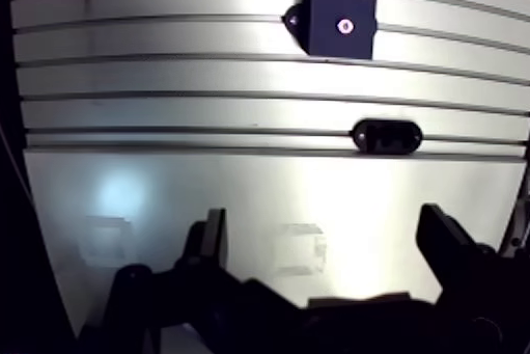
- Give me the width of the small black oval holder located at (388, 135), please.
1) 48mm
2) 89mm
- 1
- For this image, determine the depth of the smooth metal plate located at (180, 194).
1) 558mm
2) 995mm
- 1
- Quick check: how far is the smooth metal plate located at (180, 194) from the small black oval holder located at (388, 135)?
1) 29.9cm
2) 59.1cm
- 1
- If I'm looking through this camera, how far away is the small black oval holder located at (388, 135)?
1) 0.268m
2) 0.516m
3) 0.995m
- 2
